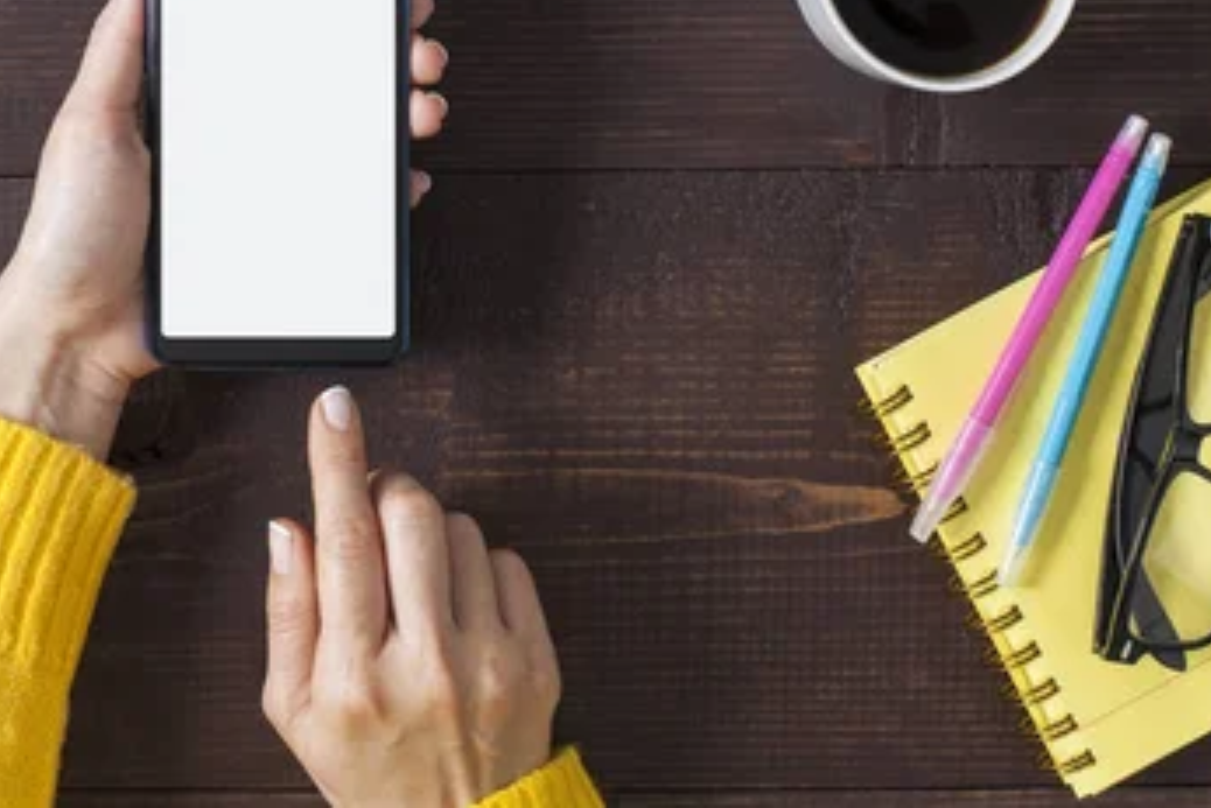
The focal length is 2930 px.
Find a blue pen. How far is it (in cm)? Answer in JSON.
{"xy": [1086, 355], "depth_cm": 89.9}
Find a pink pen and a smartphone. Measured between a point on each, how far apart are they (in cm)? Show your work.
Pink pen: pixel (1027, 330), depth ≈ 89.8 cm
Smartphone: pixel (274, 103), depth ≈ 86.8 cm
Gap across the image ≈ 24.1 cm
Depth gap = 89.8 - 86.8 = 3.0 cm
Total distance = sqrt(gap across the image^2 + depth gap^2) = sqrt(24.1^2 + 3.0^2) = 24.3 cm
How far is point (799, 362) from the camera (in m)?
0.916
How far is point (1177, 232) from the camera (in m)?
0.906
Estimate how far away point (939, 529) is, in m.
0.912
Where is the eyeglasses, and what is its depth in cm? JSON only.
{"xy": [1167, 435], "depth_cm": 90.2}
